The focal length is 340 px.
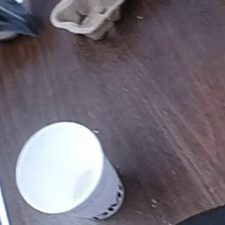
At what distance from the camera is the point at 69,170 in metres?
0.347

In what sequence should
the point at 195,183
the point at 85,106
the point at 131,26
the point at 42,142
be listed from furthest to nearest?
the point at 131,26 → the point at 85,106 → the point at 195,183 → the point at 42,142

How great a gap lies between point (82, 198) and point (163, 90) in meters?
0.206

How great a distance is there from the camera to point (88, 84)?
0.474m

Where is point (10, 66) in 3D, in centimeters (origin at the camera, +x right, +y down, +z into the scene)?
(-17.1, -7.9, 54.6)

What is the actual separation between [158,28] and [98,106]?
148mm

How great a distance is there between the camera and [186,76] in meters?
0.428

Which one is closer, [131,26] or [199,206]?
[199,206]

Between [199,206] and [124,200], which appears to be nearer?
[199,206]

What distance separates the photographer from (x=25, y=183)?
30.6 cm

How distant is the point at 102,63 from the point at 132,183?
18.7 cm

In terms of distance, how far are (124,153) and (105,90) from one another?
99 millimetres

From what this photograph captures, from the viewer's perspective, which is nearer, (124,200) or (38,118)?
(124,200)

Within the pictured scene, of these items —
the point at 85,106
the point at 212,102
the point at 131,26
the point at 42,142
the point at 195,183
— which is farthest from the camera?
the point at 131,26

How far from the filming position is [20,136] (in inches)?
18.53

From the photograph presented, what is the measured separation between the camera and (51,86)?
495mm

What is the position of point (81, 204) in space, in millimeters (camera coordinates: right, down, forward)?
(-27, 80, 283)

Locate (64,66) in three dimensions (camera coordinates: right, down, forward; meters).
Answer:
(-0.072, -0.070, 0.505)

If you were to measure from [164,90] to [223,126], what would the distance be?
0.302ft

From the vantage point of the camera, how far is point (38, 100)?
0.490 metres

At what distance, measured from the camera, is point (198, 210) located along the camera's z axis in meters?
0.346

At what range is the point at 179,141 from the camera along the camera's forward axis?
0.391 meters

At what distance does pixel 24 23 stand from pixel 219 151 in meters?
0.290
